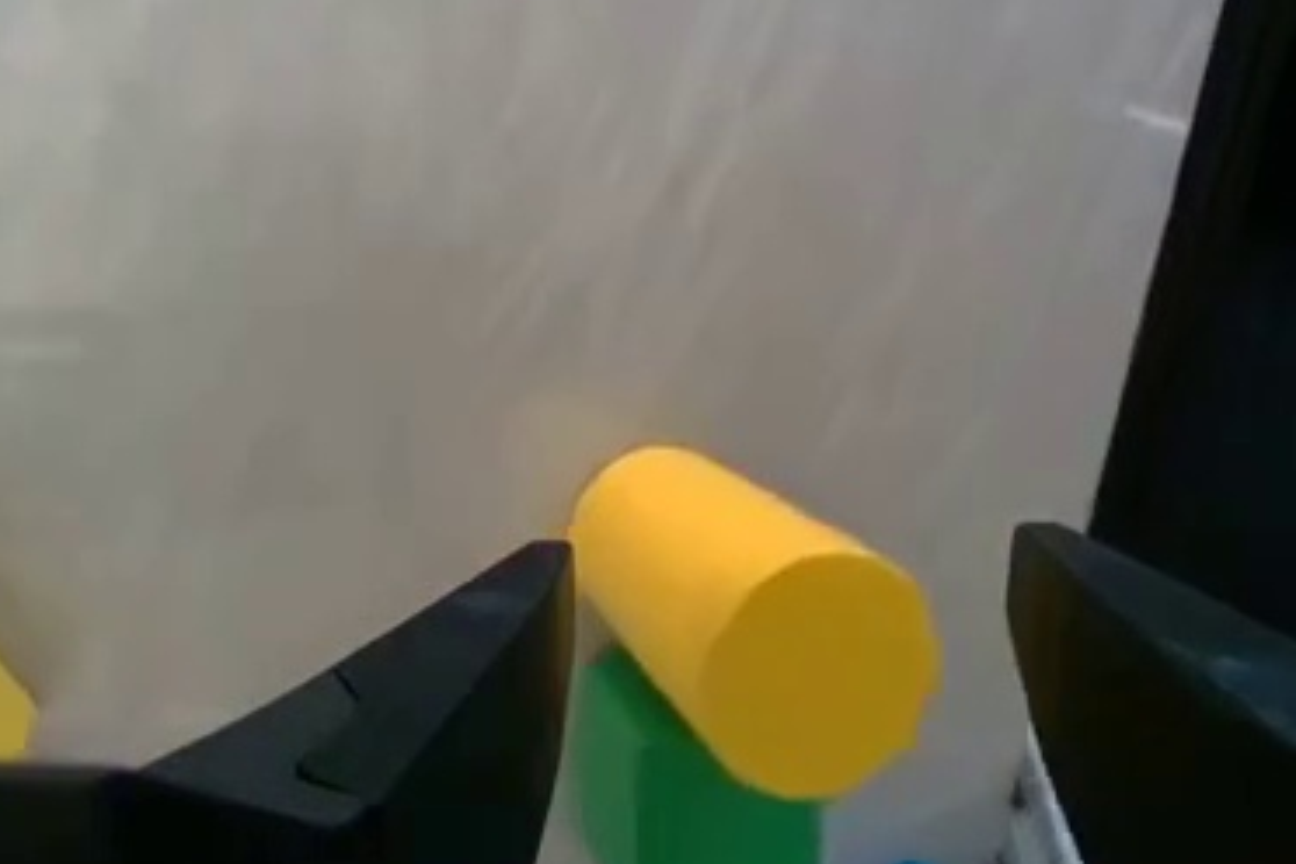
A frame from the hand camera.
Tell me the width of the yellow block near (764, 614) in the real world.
about 2.8cm
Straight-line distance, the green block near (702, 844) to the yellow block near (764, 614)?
about 5.1cm
